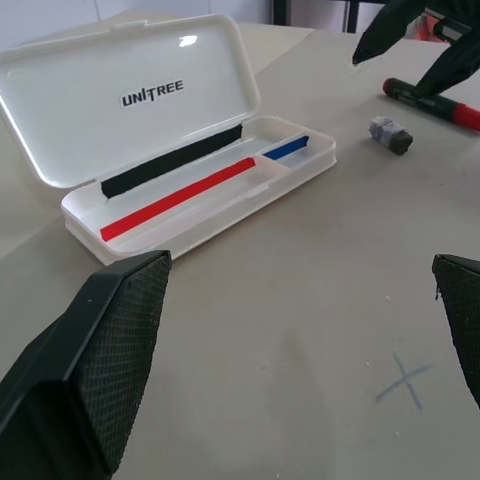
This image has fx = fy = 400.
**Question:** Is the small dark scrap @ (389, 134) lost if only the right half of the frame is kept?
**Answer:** No

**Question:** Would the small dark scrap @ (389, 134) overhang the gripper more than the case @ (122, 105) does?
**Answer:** No

